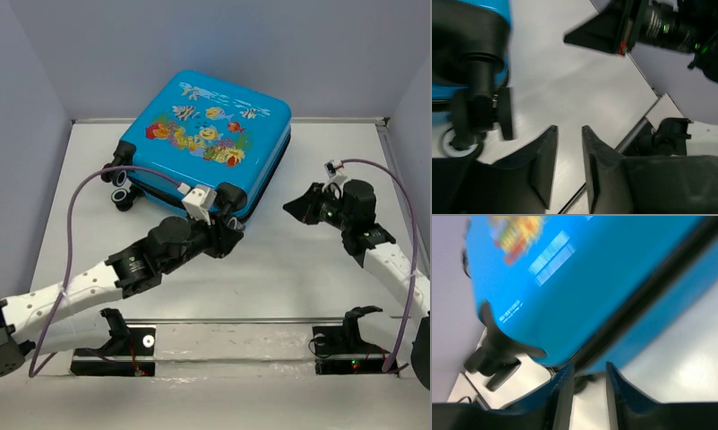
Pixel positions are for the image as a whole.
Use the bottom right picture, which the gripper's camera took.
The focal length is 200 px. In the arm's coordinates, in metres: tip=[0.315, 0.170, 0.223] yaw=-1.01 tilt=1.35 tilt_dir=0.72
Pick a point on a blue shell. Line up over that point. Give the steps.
Blue shell: pixel (586, 283)
Where the gripper would land: (672, 398)
Error right in the picture ≈ -0.008 m
Error up in the picture ≈ 0.084 m
Picture right, in the arm's axes = (cos(yaw), sin(yaw)) = (cos(-1.01), sin(-1.01)) = (0.532, -0.847)
Picture up, in the arm's axes = (-sin(yaw), cos(yaw)) = (0.847, 0.532)
Move = error right × picture right + error up × picture up = -0.008 × (0.532, -0.847) + 0.084 × (0.847, 0.532) = (0.067, 0.051) m
Target = tip + move = (0.315, 0.170) + (0.067, 0.051) = (0.382, 0.221) m
Length of the move = √(0.067² + 0.051²) = 0.084 m
Lined up before the move (within 0.02 m)? 0.084 ≥ 0.02, so no
